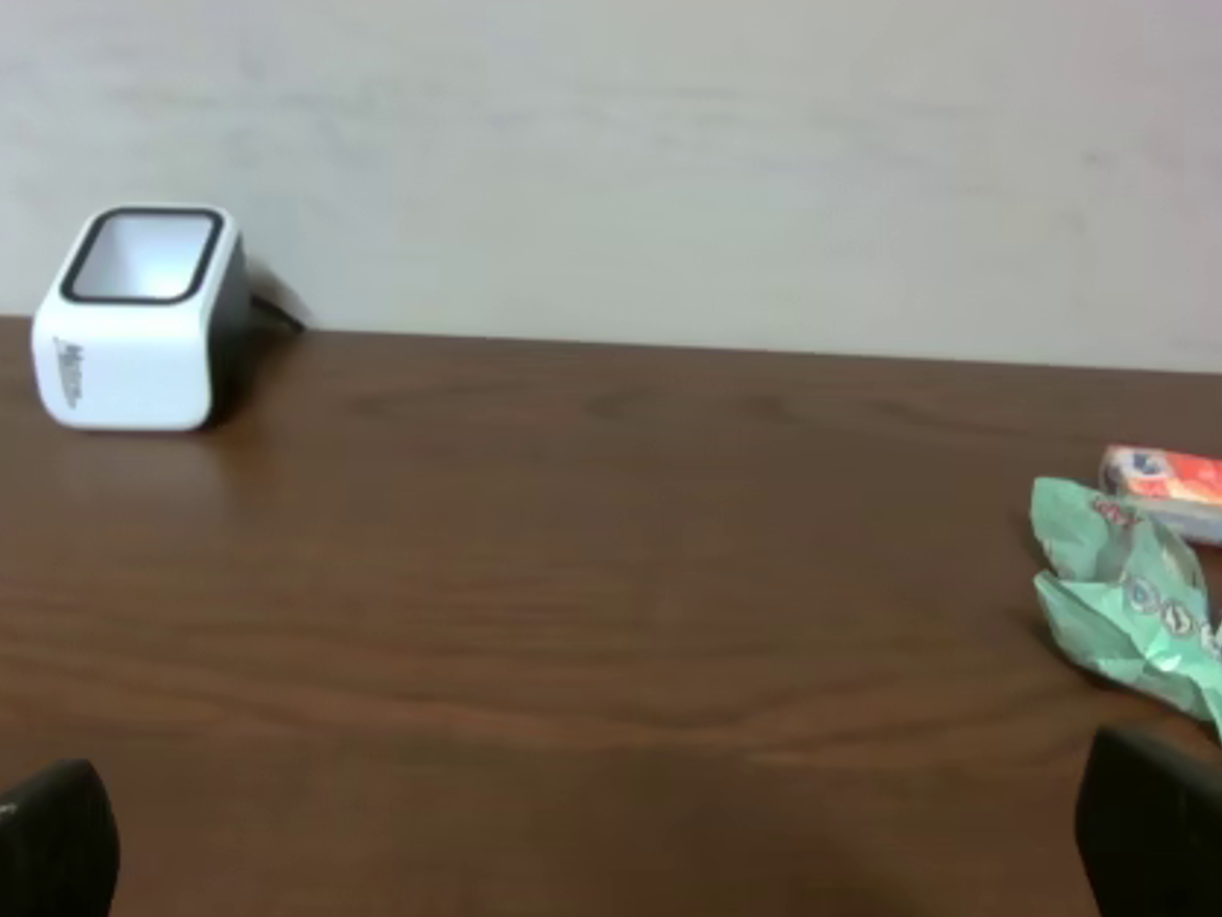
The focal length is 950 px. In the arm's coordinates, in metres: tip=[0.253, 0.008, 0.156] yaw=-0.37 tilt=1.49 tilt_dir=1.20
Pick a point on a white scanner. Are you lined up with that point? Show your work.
White scanner: pixel (145, 323)
Spot straight below the gripper: below the picture
Gap right in the picture ≈ -0.211 m
Gap up in the picture ≈ 0.381 m
Picture right, in the arm's axes = (cos(yaw), sin(yaw)) = (cos(-0.37), sin(-0.37)) = (0.932, -0.362)
Picture up, in the arm's axes = (-sin(yaw), cos(yaw)) = (0.362, 0.932)
Move = gap right × picture right + gap up × picture up = -0.211 × (0.932, -0.362) + 0.381 × (0.362, 0.932) = (-0.059, 0.431) m
Goal = tip + move = (0.253, 0.008) + (-0.059, 0.431) = (0.194, 0.439) m
Distance to move = √((-0.059)² + 0.431²) = 0.435 m
Lined up (within 0.02 m)? 0.435 ≥ 0.02, so no
